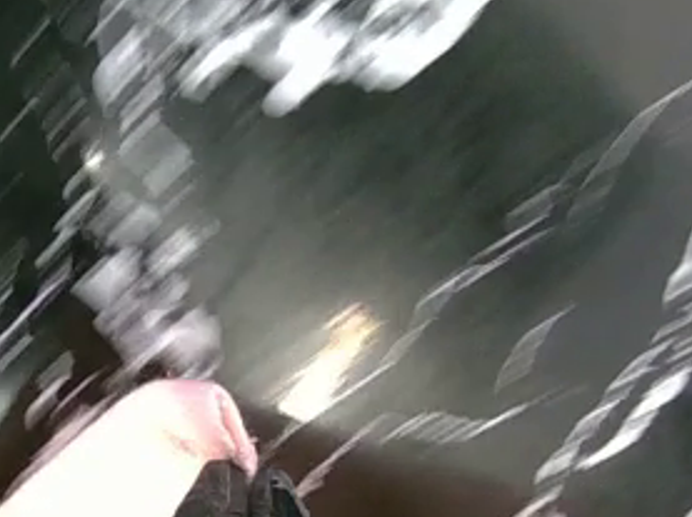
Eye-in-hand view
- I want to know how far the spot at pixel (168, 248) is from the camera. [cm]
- Around 15.9cm
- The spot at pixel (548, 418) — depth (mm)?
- Around 206mm
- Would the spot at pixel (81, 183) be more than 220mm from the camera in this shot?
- No
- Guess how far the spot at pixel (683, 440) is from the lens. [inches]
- Around 8.9in
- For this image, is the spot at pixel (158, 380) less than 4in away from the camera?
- No
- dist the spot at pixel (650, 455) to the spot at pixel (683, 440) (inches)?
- Around 0.3in
